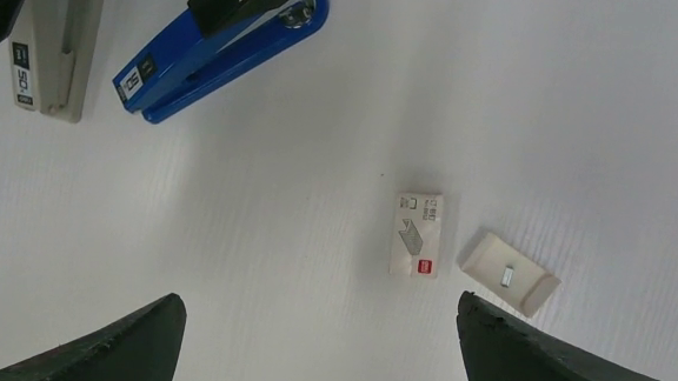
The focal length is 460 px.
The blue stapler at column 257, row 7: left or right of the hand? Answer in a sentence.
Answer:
For alignment with the blue stapler at column 257, row 7, the direction of travel is left.
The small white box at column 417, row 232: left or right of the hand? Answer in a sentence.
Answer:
For alignment with the small white box at column 417, row 232, the direction of travel is right.
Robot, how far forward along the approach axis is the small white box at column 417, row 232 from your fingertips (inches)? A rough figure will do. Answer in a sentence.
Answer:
In the pointing direction, the distance still to close between the jaws and the small white box at column 417, row 232 is 4 in.
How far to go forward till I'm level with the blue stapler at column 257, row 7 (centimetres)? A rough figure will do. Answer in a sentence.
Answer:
Along where the gripper points, the separation between its tips and the blue stapler at column 257, row 7 is 19 cm.
